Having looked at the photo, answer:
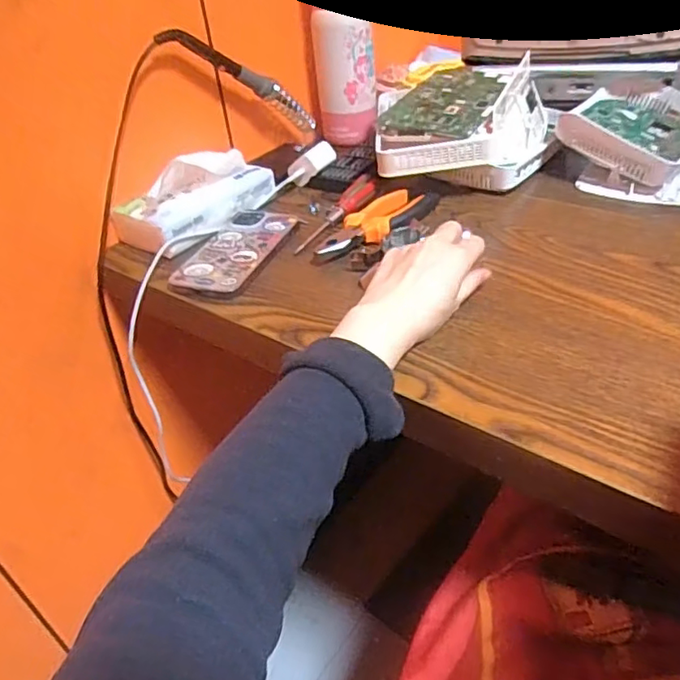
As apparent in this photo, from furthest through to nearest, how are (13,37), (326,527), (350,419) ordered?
(326,527) → (13,37) → (350,419)

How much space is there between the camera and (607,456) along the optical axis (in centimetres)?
33.8

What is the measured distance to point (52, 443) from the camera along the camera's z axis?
62.3 centimetres

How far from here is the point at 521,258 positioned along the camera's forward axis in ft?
1.632

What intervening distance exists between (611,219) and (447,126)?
0.177m

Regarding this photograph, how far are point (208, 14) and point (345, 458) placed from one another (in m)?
0.475

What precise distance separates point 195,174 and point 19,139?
152 mm

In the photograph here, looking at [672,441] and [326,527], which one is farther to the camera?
[326,527]

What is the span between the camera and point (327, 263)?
52.4 centimetres

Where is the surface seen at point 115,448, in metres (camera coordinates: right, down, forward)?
(-0.256, 0.124, 0.665)

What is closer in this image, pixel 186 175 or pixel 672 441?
pixel 672 441

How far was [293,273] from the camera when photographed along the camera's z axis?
51.2 cm

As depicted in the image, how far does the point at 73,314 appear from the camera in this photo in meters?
0.593

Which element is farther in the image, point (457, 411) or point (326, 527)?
point (326, 527)

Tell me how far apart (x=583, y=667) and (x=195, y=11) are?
0.635 m

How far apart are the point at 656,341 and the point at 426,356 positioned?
16.1 cm

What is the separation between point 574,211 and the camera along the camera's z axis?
55.9 centimetres

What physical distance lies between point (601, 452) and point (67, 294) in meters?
0.500

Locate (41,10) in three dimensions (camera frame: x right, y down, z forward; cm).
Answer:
(-23.2, -25.6, 45.4)

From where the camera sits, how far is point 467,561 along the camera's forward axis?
546mm

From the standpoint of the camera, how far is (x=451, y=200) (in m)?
0.592

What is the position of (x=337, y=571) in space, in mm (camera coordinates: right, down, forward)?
(-5, 427, 1073)

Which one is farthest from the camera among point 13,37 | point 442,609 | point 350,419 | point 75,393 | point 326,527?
point 326,527
